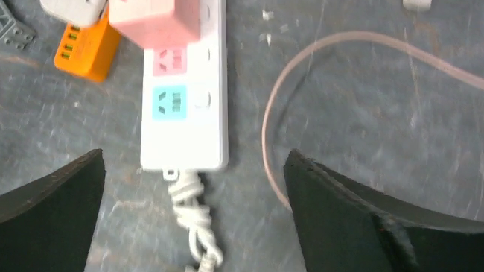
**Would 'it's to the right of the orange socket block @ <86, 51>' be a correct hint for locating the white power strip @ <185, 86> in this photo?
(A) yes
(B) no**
A

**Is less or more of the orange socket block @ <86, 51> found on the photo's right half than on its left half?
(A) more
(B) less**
B

